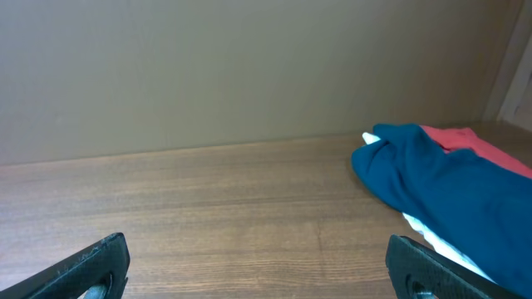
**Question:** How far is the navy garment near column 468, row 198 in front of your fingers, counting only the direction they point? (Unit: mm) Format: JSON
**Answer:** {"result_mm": 196}

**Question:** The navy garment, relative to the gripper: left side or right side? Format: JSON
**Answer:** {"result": "right"}

